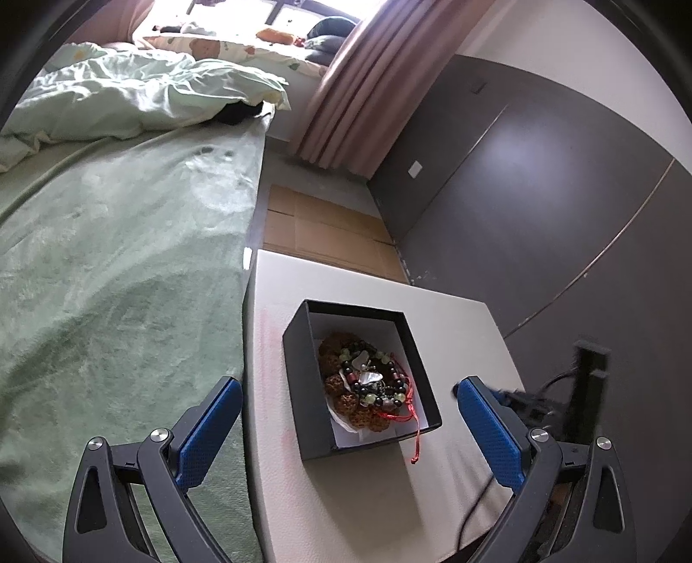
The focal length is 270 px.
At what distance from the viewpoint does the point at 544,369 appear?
60.0 centimetres

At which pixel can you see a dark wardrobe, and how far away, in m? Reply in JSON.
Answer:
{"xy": [541, 173], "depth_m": 0.650}

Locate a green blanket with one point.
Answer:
(108, 260)

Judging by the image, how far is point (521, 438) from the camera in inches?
2.54

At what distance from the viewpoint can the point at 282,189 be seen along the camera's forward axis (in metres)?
1.213

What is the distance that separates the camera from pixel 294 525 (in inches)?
5.32

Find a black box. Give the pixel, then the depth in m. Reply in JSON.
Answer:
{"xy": [303, 412], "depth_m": 0.178}

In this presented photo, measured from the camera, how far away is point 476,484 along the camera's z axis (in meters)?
0.221

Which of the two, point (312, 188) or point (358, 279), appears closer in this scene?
point (358, 279)

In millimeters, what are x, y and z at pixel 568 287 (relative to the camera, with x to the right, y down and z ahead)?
(629, -40, 569)

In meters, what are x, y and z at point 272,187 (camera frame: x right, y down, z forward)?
(-0.370, -0.556, 1.188)

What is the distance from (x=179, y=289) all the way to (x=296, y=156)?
149.0 centimetres

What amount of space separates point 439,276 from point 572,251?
0.569m

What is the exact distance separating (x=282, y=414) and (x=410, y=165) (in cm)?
146.3

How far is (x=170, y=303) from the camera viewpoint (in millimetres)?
194

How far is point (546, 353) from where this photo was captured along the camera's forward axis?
23.79 inches

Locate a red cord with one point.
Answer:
(416,442)

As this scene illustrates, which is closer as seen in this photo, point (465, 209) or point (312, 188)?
point (465, 209)

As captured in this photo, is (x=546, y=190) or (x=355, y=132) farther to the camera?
(x=355, y=132)

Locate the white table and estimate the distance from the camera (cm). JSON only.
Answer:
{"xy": [454, 329], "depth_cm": 37.7}

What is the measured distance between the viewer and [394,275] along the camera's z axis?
1.181 metres

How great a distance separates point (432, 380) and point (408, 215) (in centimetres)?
114.2
